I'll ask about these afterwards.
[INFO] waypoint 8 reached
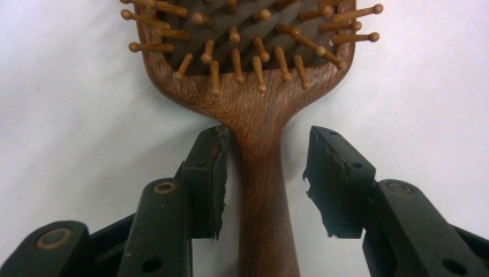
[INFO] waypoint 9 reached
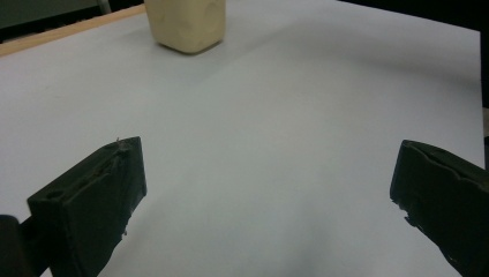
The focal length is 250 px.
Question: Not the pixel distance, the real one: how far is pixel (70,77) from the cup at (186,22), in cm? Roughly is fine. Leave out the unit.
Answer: 14

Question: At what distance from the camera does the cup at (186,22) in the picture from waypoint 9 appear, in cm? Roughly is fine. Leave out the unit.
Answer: 29

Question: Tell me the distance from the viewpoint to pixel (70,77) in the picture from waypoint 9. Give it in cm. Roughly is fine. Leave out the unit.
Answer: 28

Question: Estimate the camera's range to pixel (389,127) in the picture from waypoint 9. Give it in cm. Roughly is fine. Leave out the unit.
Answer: 24

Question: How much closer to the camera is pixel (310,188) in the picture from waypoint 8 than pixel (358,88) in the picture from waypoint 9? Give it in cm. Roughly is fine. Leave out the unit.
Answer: 19

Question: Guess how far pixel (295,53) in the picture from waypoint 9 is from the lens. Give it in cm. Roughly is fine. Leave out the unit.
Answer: 34

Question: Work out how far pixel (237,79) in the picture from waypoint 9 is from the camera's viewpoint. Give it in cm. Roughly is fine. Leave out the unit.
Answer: 29

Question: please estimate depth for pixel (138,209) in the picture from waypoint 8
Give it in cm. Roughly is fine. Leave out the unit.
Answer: 6

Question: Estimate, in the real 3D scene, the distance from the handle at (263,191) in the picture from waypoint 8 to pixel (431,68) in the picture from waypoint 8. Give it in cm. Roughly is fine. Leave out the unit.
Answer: 10

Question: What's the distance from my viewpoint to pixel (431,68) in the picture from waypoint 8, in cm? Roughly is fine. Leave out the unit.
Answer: 12

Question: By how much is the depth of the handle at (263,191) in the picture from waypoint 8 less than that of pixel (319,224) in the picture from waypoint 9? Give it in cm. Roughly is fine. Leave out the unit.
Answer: 8

